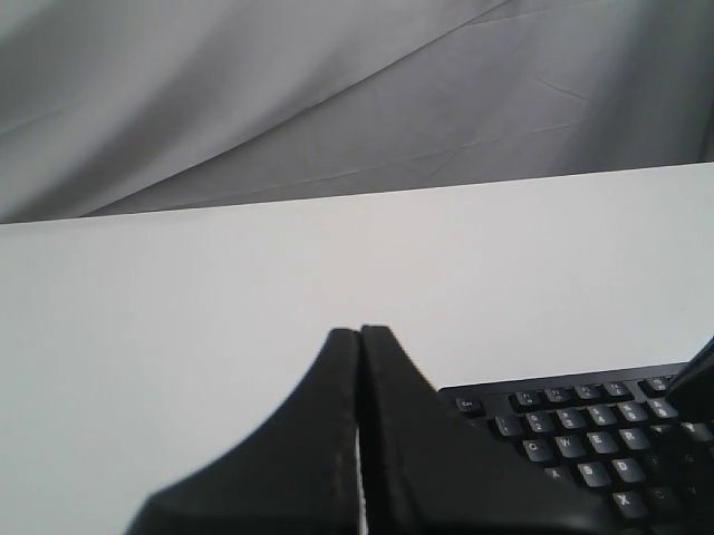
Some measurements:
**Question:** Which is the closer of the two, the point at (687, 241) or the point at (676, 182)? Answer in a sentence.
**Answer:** Of the point at (687, 241) and the point at (676, 182), the one in front from the camera's view is the point at (687, 241).

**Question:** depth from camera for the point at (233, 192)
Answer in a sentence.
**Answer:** Seen from the camera, the point at (233, 192) lies at a depth of 40.4 inches.

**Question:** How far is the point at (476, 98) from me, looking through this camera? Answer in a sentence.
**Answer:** The z-distance from the camera to the point at (476, 98) is 40.0 inches.

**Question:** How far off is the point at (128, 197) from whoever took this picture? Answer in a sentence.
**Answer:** The estimated depth of the point at (128, 197) from the camera is 38.8 inches.

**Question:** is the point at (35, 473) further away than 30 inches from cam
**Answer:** Nope

